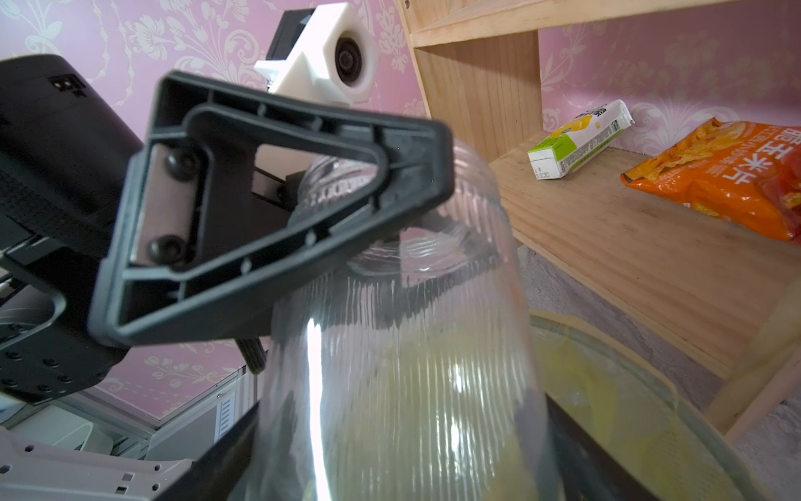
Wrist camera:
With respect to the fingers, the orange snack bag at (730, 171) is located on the right.
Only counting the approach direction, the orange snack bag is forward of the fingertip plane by 18.8 cm.
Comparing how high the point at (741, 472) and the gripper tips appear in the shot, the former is lower.
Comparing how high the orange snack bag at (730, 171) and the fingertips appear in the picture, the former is higher.
